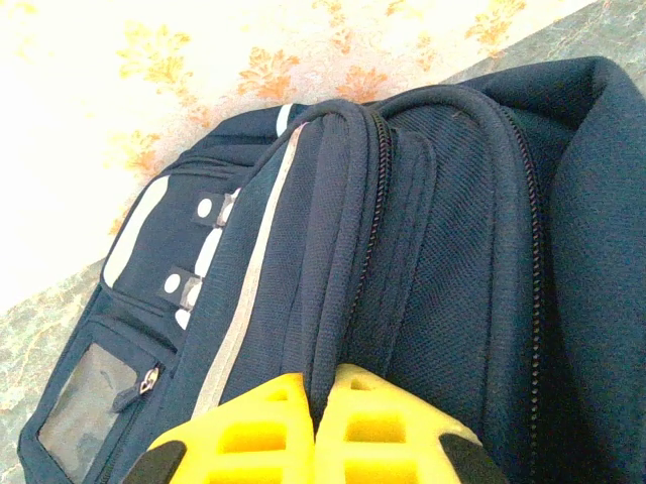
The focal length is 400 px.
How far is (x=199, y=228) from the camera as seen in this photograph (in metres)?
0.301

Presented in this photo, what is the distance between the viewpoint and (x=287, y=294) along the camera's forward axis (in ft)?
0.384

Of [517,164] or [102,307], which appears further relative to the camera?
[102,307]

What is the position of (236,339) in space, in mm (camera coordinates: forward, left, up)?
(127, 26, -31)

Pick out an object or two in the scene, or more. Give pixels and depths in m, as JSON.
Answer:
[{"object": "backpack", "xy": [425, 251], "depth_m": 0.100}]

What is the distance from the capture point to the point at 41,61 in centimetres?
27.5

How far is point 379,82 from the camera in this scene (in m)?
0.390

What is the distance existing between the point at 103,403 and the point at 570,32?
20.93 inches

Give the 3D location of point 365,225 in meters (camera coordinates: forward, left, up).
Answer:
(0.095, -0.011, 0.004)

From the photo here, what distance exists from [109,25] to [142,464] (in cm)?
30.6

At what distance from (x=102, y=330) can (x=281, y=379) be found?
0.296 meters

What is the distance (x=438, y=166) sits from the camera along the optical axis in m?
0.107

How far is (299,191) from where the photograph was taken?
0.124 metres

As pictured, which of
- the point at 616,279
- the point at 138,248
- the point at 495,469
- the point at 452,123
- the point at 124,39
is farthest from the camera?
the point at 138,248

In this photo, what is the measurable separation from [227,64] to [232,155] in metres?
0.077

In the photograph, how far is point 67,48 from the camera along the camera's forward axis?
27.4cm

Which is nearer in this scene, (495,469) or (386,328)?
(495,469)

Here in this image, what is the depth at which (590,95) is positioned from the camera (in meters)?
0.101
